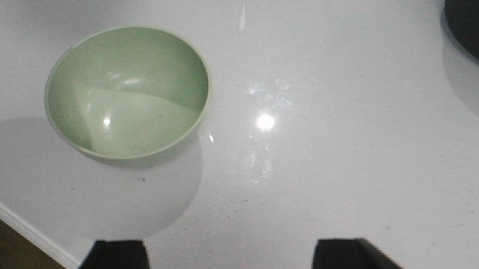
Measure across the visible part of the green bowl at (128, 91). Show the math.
Real size ≈ 13.1 cm
Edge pixels: (45, 100), (208, 87)
Apparent size = √((208 − 45)² + (100 − 87)²) = 164 px
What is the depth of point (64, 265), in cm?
35.3
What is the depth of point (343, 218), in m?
0.374
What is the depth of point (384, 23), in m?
0.481
